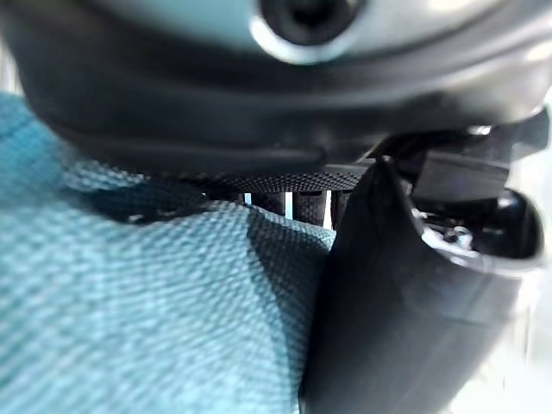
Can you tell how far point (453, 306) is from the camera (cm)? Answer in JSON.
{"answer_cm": 5.1}
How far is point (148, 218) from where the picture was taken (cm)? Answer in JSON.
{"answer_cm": 5.9}
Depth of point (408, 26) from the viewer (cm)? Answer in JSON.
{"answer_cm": 3.8}
